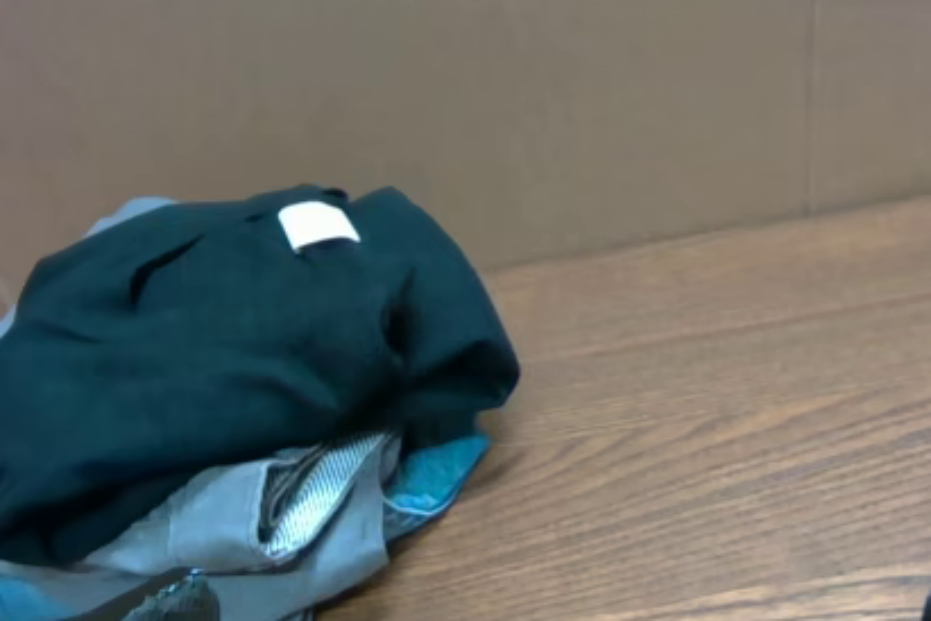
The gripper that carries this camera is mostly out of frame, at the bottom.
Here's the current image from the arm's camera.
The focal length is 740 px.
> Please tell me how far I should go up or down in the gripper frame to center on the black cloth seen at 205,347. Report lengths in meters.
It's 0.057 m down in the gripper's frame.
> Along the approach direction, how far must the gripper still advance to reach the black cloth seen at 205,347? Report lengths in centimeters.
Approx. 19.5 cm.
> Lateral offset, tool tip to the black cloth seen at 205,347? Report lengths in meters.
About 0.148 m to the left, I think.
